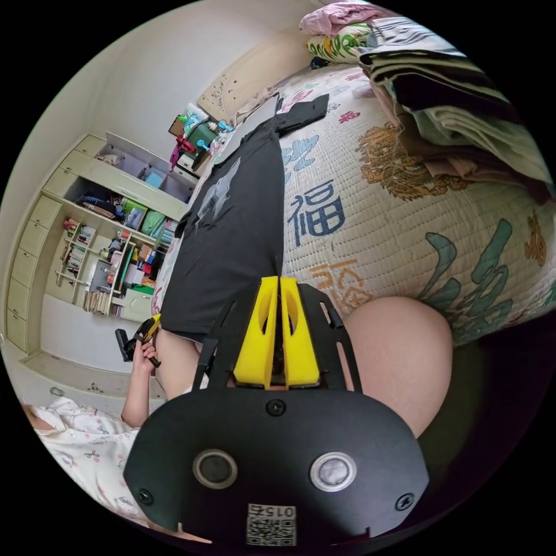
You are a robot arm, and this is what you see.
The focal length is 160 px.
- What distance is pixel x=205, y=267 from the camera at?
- The distance between the lens and pixel x=205, y=267 is 418 millimetres.
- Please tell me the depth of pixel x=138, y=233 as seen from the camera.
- The camera is separated from pixel x=138, y=233 by 2247 millimetres.
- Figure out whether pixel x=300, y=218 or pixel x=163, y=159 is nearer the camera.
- Of pixel x=163, y=159 and pixel x=300, y=218, the shallower in depth is pixel x=300, y=218.
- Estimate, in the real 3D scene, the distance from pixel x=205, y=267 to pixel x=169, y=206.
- The estimated distance from pixel x=169, y=206 to pixel x=205, y=267 is 3405 millimetres.
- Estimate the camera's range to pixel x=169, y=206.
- The camera's distance to pixel x=169, y=206 comes out to 2725 millimetres.
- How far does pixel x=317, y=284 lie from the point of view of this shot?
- Seen from the camera, pixel x=317, y=284 lies at a depth of 222 millimetres.
